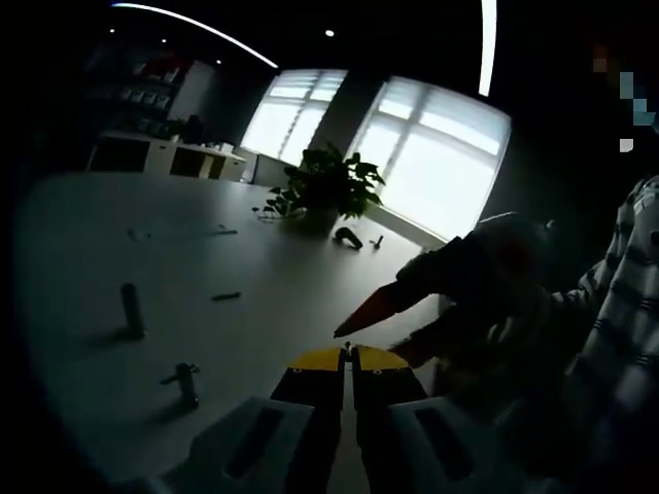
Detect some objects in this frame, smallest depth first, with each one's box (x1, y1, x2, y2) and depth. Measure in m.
- dark cylindrical part: [176, 363, 199, 409]; 0.115 m
- green potted plant: [263, 143, 385, 233]; 0.821 m
- white cabinet: [219, 157, 245, 182]; 2.730 m

